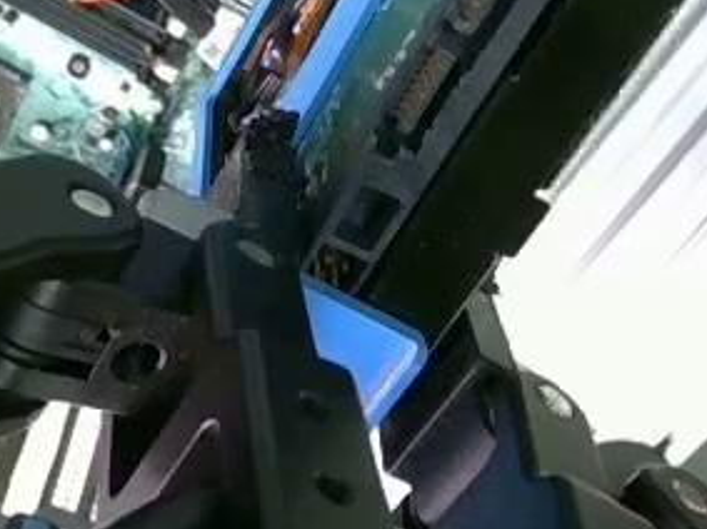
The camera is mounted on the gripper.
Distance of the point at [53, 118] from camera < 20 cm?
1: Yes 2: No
2
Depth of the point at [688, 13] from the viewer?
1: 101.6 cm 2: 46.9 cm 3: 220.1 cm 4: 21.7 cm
2
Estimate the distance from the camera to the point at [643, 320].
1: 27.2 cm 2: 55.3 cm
2
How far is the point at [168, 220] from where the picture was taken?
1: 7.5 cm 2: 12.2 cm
2
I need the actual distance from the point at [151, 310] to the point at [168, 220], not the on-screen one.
1.9 cm
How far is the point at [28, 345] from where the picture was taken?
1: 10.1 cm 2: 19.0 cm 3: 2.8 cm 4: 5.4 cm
1
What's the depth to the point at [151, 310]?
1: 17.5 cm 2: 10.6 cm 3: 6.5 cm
2
